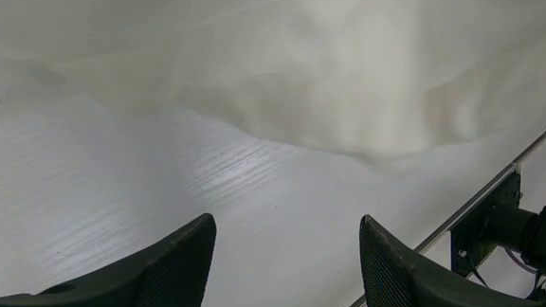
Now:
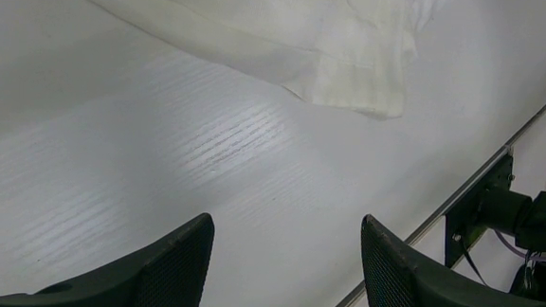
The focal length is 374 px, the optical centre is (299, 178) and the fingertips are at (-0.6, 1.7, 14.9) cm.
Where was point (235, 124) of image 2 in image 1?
[240, 135]
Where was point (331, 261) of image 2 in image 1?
[334, 270]
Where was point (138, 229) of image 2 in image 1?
[148, 229]
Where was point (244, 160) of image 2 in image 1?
[248, 168]
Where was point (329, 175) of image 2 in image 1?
[331, 186]
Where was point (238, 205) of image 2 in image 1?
[241, 211]
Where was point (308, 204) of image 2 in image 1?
[310, 213]
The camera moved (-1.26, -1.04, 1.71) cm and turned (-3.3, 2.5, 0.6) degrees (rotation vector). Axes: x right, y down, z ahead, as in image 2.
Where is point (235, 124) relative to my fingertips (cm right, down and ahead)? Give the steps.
In image 1: (240, 135)
Lens distortion: small
Corrected for the turn = (240, 135) rotated by (3.3, -2.5, -0.6) degrees = (222, 113)
Shift in x = 222 - 235 = -13 px
Pixels from centre = 222 - 299 = -77 px
Depth = (focal length · move right - pixels from centre · move ahead) / shift = (374 · (-1.26) - (-77) · 1.71) / (-13) = (-471.24 - (-131.67)) / (-13) = -339.57 / (-13) = 26.1 cm
Right of the camera = (x - centre x) · depth / focal length = (235 - 299) · 26.1 / 374 = -4.5 cm
Down from the camera = (y - centre y) · depth / focal length = (124 - 178) · 26.1 / 374 = -3.8 cm
Offset = (right, down, depth) - fingertips = (-4.5, -3.8, 26.1) - (-0.6, 1.7, 14.9) = (-3.9, -5.5, 11.2) cm
Between the fingers? no
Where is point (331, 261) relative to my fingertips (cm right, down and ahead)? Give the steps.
In image 1: (334, 270)
Lens distortion: small
Corrected for the turn = (334, 270) rotated by (3.3, -2.5, -0.6) degrees = (318, 247)
Shift in y = 247 - 261 = -14 px
Pixels from centre = 247 - 178 = 69 px
Depth = (focal length · move down - pixels from centre · move ahead) / shift = (374 · (-1.04) - 69 · 1.71) / (-14) = (-388.96 - 117.99) / (-14) = -506.95 / (-14) = 36.2 cm
Right of the camera = (x - centre x) · depth / focal length = (331 - 299) · 36.2 / 374 = 3.1 cm
Down from the camera = (y - centre y) · depth / focal length = (261 - 178) · 36.2 / 374 = 8.0 cm
Offset = (right, down, depth) - fingertips = (3.1, 8.0, 36.2) - (-0.6, 1.7, 14.9) = (3.7, 6.3, 21.3) cm
Between the fingers? no
